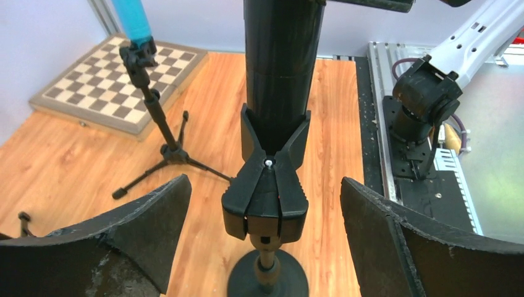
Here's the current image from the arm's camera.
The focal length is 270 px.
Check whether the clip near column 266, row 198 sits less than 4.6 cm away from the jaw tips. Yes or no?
yes

